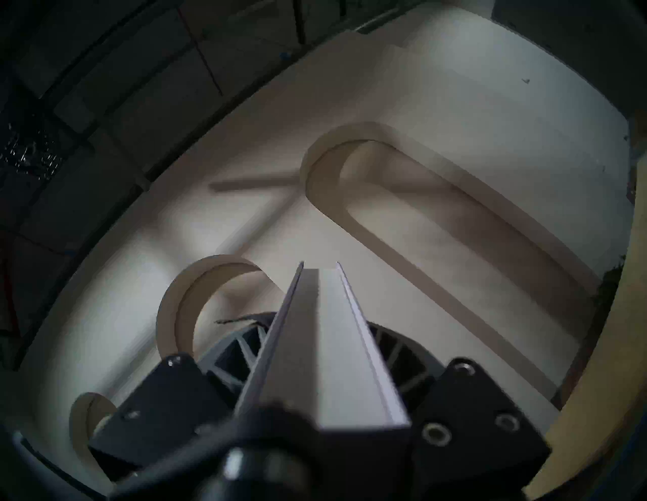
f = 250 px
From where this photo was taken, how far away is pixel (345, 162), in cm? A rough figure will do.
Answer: roughly 179 centimeters
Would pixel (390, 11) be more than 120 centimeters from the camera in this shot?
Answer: yep
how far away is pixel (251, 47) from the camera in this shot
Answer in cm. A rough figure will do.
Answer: roughly 330 centimeters
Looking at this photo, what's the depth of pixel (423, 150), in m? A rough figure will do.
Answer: roughly 1.57 meters
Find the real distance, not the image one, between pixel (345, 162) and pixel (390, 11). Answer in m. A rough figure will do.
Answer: roughly 2.29 meters
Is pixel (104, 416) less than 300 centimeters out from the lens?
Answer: yep
